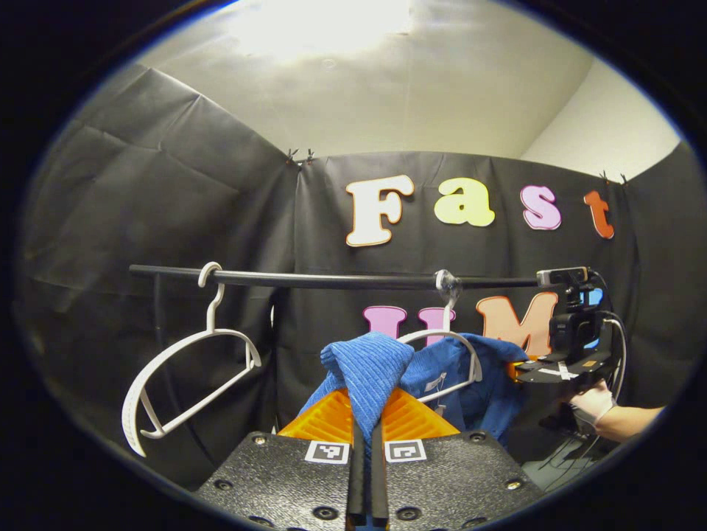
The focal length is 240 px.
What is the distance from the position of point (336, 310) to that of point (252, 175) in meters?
0.591

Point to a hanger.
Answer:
(445, 346)

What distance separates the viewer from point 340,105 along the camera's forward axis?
1527mm

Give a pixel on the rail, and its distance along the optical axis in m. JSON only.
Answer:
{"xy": [338, 280], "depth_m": 0.252}

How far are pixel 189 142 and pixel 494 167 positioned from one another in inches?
41.04

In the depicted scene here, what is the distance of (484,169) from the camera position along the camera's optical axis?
743mm

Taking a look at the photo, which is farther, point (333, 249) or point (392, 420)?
point (333, 249)

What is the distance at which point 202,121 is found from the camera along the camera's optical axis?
0.450 meters

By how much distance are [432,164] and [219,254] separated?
2.705ft

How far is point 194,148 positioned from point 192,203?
180 millimetres

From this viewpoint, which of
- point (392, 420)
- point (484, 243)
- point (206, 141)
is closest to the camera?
point (392, 420)

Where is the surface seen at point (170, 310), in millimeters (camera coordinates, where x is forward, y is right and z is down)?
(415, -425, 115)

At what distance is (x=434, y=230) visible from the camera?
0.736m

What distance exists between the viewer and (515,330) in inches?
22.66

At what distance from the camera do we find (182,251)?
464 millimetres

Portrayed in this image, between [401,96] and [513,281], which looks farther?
[401,96]

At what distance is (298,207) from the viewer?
909 millimetres

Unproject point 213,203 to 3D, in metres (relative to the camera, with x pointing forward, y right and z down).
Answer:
(0.557, -0.393, -0.195)

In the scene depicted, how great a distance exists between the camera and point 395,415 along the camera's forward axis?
0.092 m
